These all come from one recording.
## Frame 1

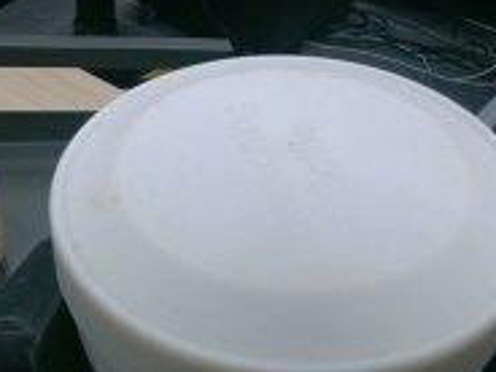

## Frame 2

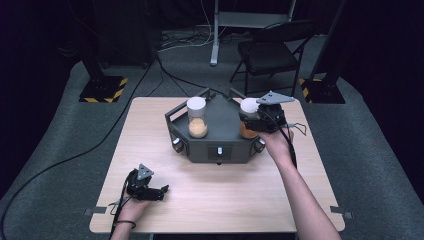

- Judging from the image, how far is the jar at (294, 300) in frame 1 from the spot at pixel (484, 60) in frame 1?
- 2.59 m
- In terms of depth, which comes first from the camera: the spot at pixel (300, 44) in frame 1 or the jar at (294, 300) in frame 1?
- the jar at (294, 300) in frame 1
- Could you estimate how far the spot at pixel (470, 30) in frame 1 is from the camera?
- 2.56 m
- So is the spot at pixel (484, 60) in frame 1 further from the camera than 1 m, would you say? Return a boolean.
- true
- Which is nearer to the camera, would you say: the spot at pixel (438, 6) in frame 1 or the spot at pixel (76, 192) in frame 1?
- the spot at pixel (76, 192) in frame 1
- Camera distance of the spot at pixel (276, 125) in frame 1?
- 0.07 m
